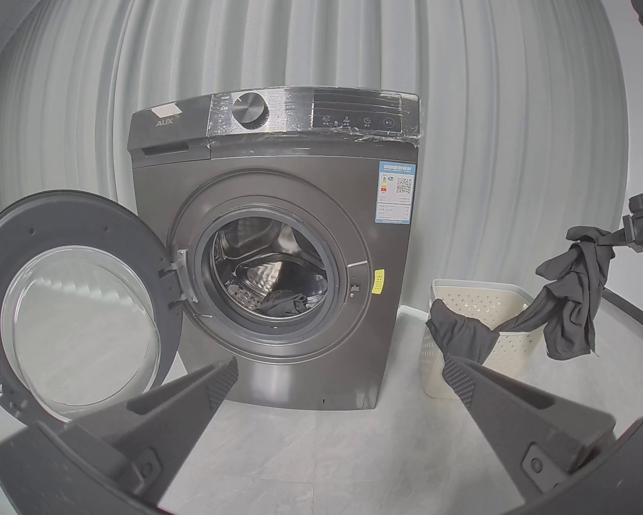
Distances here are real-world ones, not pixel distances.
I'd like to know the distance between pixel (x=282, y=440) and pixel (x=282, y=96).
838mm
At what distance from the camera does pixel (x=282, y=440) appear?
537mm
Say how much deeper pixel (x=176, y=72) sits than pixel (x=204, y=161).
308mm
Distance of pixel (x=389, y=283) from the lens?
443mm
